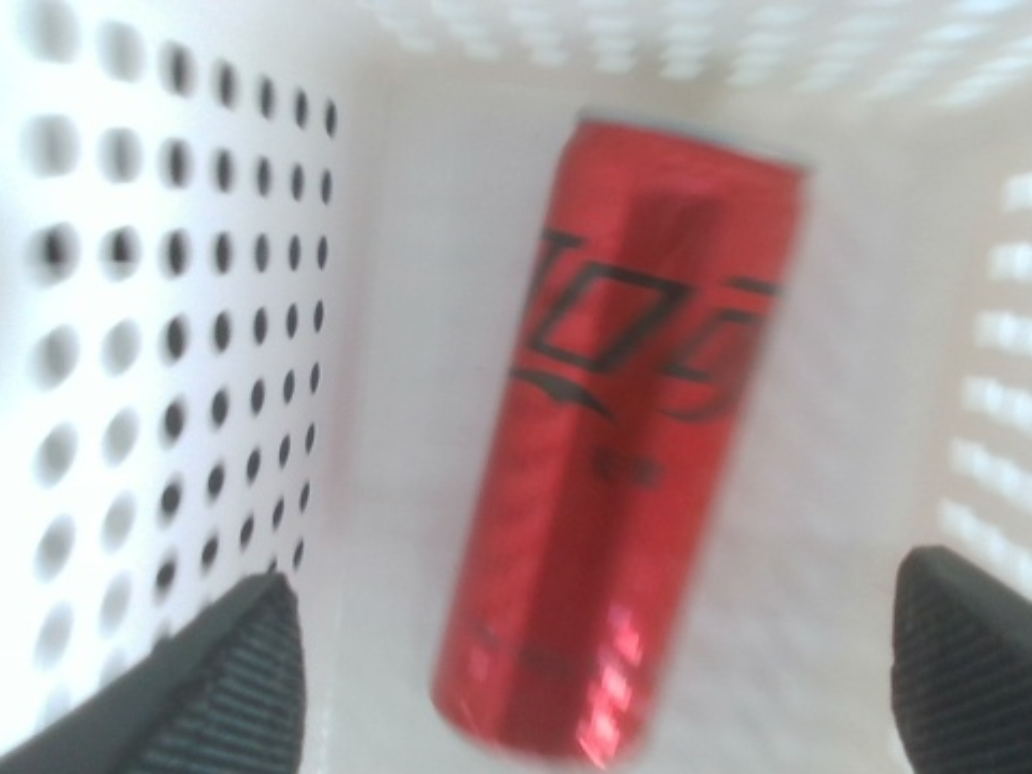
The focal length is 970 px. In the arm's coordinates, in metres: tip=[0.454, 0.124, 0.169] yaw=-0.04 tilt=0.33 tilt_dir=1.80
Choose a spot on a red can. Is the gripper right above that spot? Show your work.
Red can: pixel (615, 484)
Where the gripper would land: (642, 491)
Offset right in the image ≈ -0.006 m
Offset up in the image ≈ 0.001 m
Image right, in the arm's axes = (cos(yaw), sin(yaw)) = (cos(-0.04), sin(-0.04)) = (0.999, -0.040)
Image up, in the arm's axes = (-sin(yaw), cos(yaw)) = (0.040, 0.999)
Move = offset right × image right + offset up × image up = -0.006 × (0.999, -0.040) + 0.001 × (0.040, 0.999) = (-0.006, 0.001) m
Goal = tip + move = (0.454, 0.124) + (-0.006, 0.001) = (0.448, 0.125) m
Distance to move = √((-0.006)² + 0.001²) = 0.006 m
Lined up (within 0.02 m)? 0.006 < 0.02, so yes
